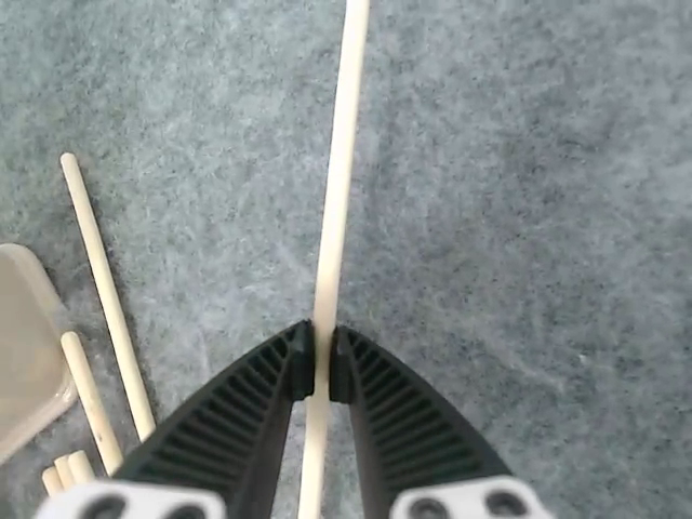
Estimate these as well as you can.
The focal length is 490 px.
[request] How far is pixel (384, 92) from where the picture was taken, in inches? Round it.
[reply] It's roughly 7 in from the lens.
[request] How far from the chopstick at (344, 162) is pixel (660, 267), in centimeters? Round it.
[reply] It's about 9 cm.
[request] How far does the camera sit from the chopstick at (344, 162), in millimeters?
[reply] Roughly 130 mm from the viewpoint.
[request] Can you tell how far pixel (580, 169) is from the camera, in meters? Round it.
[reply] I'd estimate 0.14 m.
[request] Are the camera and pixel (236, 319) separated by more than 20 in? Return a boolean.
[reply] False
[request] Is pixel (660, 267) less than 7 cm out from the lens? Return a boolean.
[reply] False
